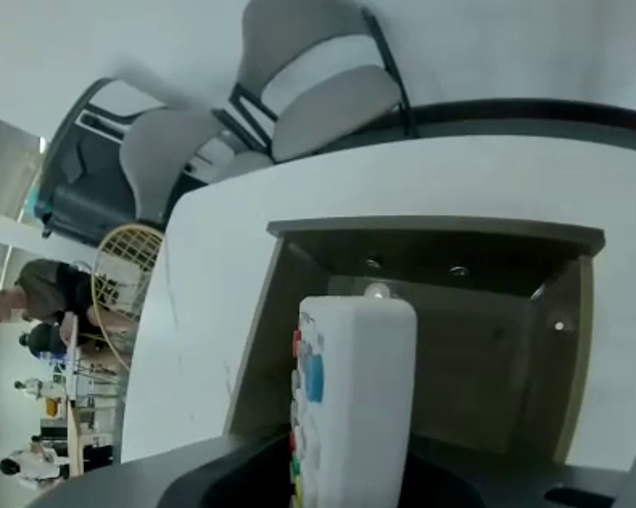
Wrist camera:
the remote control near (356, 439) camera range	0.04 meters
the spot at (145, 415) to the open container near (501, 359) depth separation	0.12 meters
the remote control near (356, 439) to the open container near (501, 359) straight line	0.08 meters
